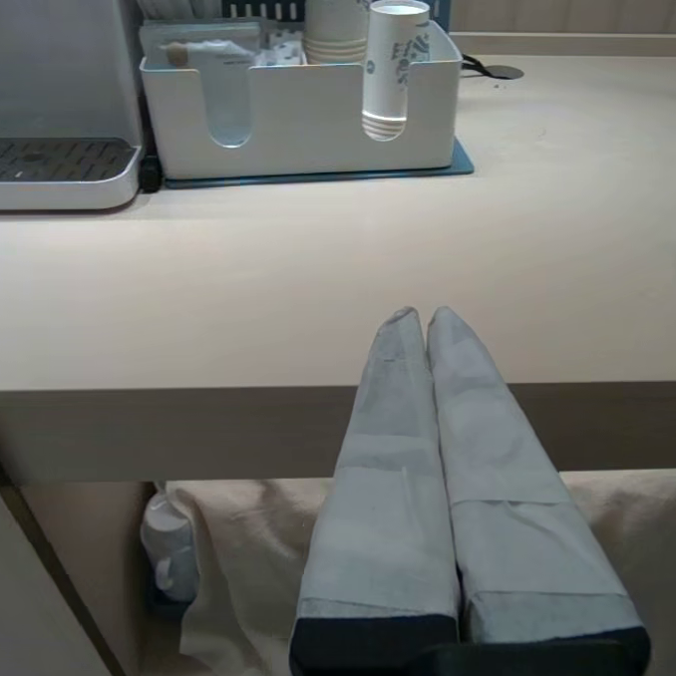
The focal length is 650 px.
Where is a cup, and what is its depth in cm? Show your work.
Pixel: (392, 46)
Edges: (366, 56), (420, 60)
Size in the image = sqrt((420 - 366)^2 + (60 - 56)^2) = 54 px
Actual size: about 4.7 cm
Depth = focal length * actual size / size in the image = 650 * 4.7 / 54 = 56.6 cm
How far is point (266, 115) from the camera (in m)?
0.572
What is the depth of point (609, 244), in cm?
53.7
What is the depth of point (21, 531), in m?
0.492
